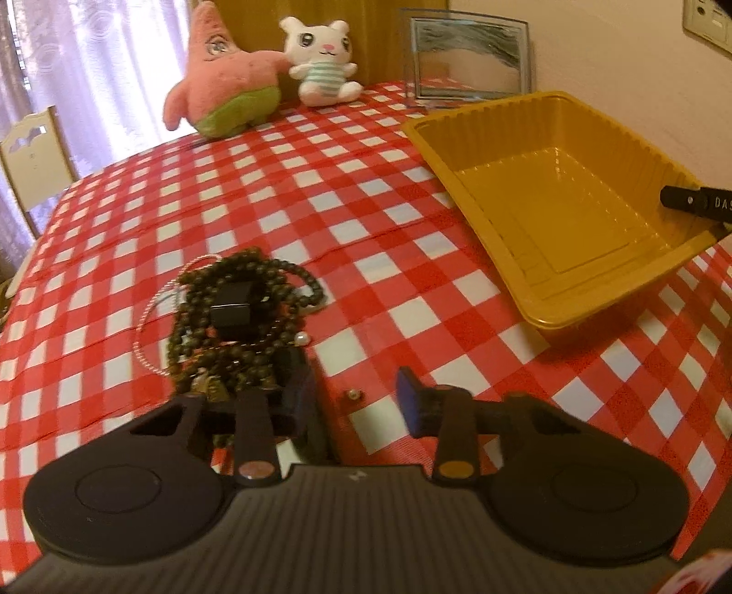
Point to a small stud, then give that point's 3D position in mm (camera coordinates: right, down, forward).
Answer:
(353,395), at (-2, 61, 190)

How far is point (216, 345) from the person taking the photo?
0.21 metres

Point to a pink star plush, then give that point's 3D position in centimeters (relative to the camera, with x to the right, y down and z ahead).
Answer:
[220, 82], at (-20.2, -30.7, 40.8)

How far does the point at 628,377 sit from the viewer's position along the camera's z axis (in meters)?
0.17

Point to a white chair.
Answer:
[31, 156]

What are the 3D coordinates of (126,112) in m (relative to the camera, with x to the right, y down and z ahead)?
(-0.950, -0.732, 1.030)

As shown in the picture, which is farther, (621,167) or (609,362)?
(621,167)

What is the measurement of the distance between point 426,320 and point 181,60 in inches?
56.50

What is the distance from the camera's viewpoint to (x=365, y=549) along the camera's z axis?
0.134ft

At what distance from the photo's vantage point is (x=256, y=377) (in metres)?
0.19

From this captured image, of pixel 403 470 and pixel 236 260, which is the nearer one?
pixel 403 470

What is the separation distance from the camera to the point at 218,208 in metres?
0.34

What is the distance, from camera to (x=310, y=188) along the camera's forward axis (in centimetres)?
34.9

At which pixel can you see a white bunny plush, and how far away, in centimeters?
[320, 60], 47.2 centimeters

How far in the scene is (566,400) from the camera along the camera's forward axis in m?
0.17

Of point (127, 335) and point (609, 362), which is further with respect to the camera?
point (127, 335)

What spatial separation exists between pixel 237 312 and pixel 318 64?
477 mm

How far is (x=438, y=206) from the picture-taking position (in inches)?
12.29

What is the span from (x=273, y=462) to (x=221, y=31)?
1.981 ft

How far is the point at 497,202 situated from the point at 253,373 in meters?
0.26

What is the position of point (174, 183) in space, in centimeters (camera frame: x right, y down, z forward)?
(-24.8, -14.4, 40.1)
